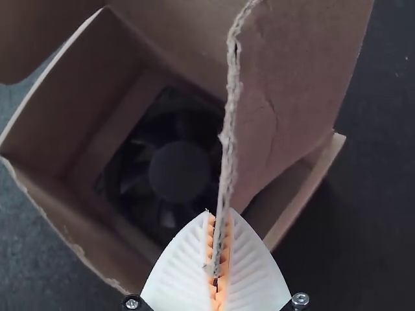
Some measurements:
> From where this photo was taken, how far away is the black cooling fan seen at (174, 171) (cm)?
about 24.3 centimetres
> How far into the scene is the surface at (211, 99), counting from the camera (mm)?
about 260 millimetres
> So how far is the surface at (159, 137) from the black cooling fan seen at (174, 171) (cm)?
about 3.0 centimetres
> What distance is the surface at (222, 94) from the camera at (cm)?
about 24.6 centimetres
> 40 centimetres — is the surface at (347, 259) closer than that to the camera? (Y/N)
Y
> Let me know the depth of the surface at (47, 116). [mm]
about 219 millimetres
